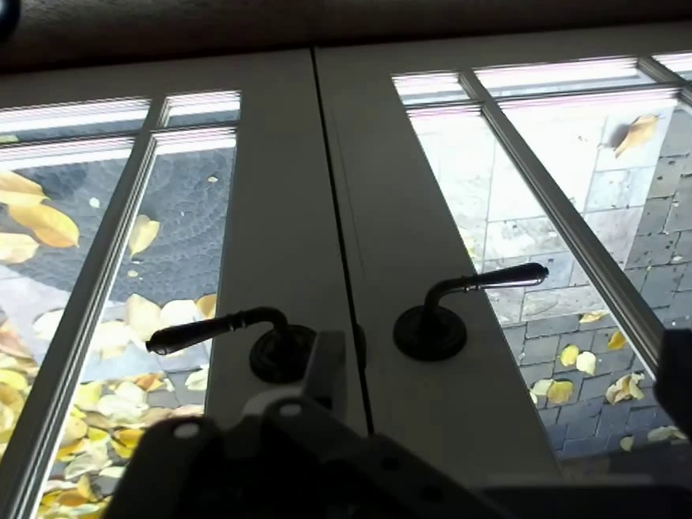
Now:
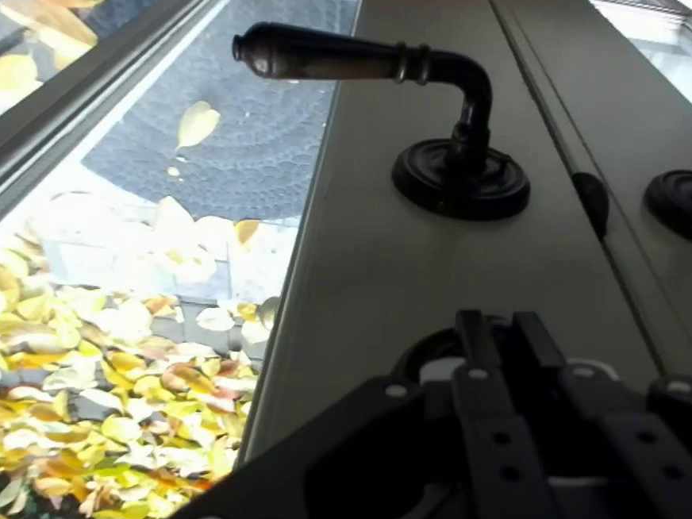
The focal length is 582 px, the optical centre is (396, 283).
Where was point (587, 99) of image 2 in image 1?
[377, 247]
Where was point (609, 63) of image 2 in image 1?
[401, 197]
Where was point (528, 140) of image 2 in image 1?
[333, 302]
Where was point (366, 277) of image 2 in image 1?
hidden
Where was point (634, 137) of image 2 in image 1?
[400, 276]
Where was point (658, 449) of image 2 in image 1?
on the gripper
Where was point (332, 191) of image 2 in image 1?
[218, 383]
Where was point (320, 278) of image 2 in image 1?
hidden
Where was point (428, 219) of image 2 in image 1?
[270, 386]
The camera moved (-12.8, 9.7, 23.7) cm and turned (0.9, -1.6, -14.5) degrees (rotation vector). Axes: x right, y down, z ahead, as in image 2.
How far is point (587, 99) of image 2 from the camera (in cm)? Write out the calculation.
In image 1: (377, 247)
Lens distortion: small
Corrected for the turn = (377, 247) rotated by (-0.9, 1.6, 14.5) degrees = (402, 255)
Disparity in x = 402 − 587 = -185 px
Pixels from centre = 402 − 396 = 6 px
Depth = (focal length × move right − pixels from centre × move ahead) / disparity = (582 × (-12.8) − 6 × 23.7) / (-185) = (-7449.6 − 142.2) / (-185) = -7591.8 / (-185) = 41.0 cm
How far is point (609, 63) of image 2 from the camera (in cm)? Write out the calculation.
In image 1: (401, 197)
Lens distortion: small
Corrected for the turn = (401, 197) rotated by (-0.9, 1.6, 14.5) degrees = (437, 212)
Disparity in x = 437 − 609 = -172 px
Pixels from centre = 437 − 396 = 41 px
Depth = (focal length × move right − pixels from centre × move ahead) / disparity = (582 × (-12.8) − 41 × 23.7) / (-172) = (-7449.6 − 971.7) / (-172) = -8421.3 / (-172) = 49.0 cm
